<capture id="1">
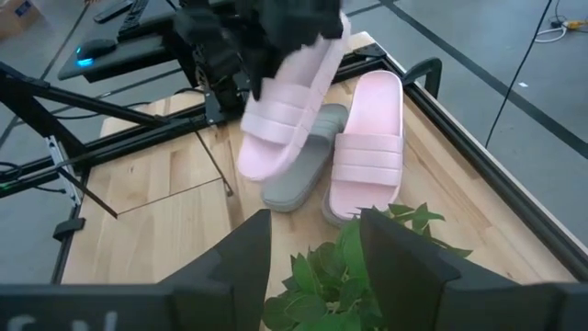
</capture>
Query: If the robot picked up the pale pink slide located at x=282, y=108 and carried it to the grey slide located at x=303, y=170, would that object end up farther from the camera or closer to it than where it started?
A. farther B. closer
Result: A
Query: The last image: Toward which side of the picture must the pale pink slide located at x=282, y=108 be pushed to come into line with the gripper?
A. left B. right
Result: B
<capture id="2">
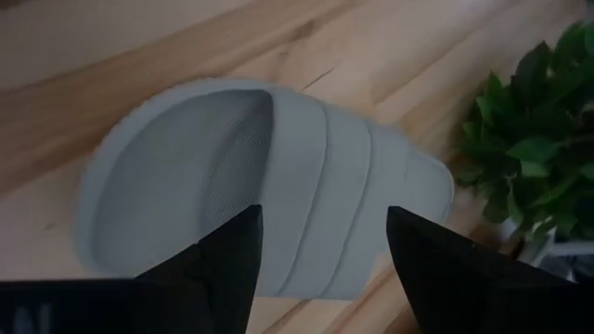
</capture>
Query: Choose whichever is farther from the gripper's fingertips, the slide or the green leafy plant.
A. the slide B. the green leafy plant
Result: B
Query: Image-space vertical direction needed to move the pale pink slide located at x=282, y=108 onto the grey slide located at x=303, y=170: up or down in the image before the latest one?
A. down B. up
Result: A
